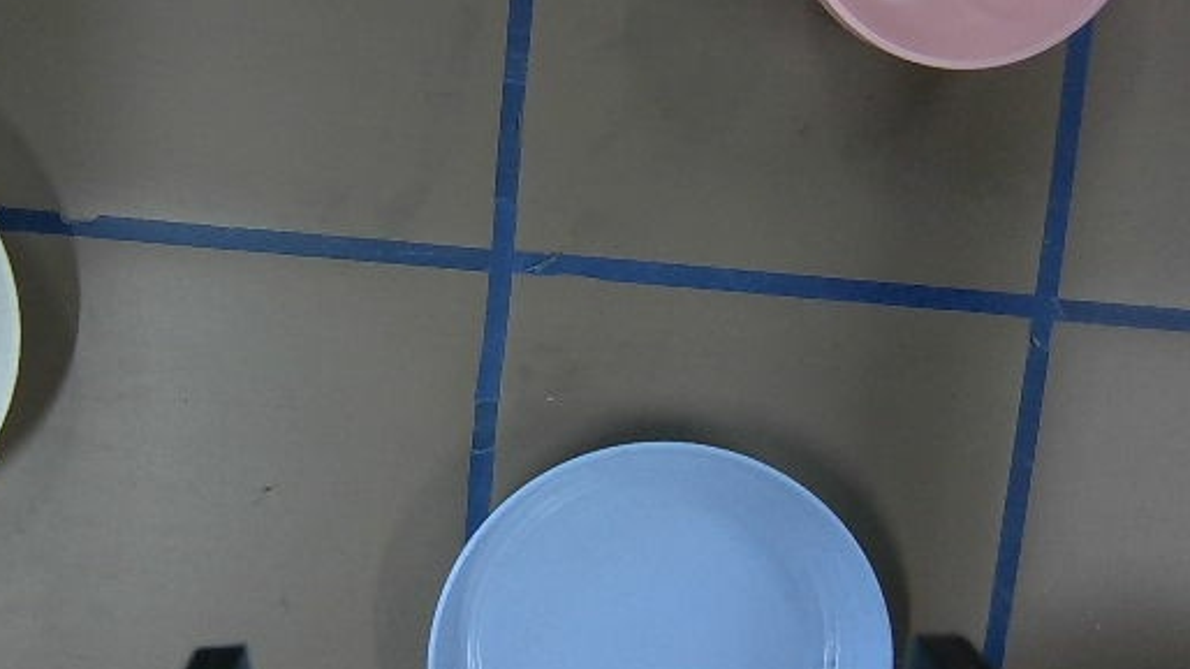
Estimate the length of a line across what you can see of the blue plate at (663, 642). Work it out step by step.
Physical span ≈ 19.9 cm
Opposite edges: (429, 637), (892, 637)
Apparent span = 892 - 429 = 463 px
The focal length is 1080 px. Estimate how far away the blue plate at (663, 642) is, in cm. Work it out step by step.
Depth = focal length × physical span / apparent span = 1080 × 19.9 / 463 = 46.4 cm
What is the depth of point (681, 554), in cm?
47.8
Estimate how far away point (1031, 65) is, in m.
0.461
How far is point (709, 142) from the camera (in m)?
0.464
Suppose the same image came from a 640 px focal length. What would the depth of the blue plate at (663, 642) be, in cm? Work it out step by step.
Depth = focal length × physical span / apparent span = 640 × 19.9 / 463 = 27.5 cm
